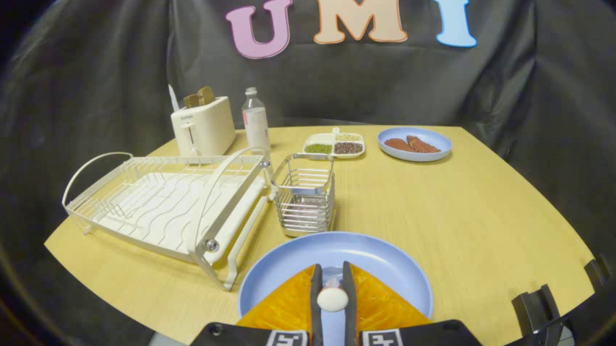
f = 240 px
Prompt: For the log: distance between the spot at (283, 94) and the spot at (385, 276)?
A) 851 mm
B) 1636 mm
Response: A

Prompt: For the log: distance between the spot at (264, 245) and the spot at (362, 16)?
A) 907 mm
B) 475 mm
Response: A

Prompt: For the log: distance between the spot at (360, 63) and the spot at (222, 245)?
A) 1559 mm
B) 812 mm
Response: B

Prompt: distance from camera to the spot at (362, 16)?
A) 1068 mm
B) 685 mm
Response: B

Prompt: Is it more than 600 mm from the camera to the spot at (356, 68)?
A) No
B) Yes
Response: B

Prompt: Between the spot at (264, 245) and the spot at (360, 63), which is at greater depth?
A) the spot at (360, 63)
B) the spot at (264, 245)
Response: A

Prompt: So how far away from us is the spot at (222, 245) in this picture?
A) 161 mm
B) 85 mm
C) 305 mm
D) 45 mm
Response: C

